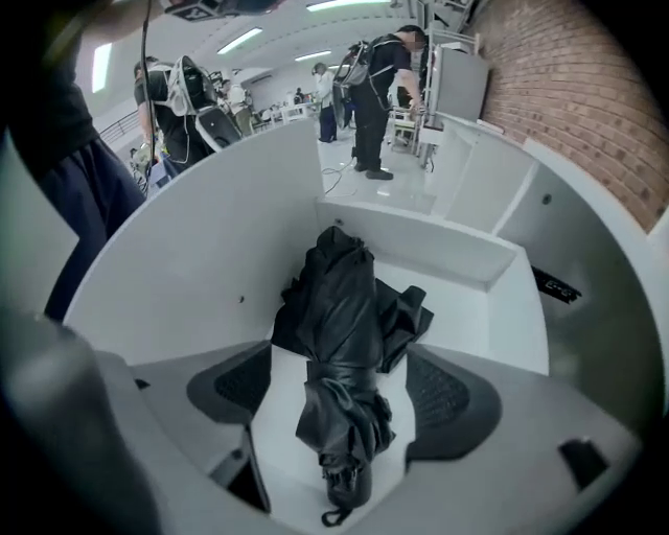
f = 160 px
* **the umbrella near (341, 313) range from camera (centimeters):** 14.2
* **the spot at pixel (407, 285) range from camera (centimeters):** 22.0
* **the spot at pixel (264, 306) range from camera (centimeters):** 18.1
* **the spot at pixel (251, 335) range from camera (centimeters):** 17.0
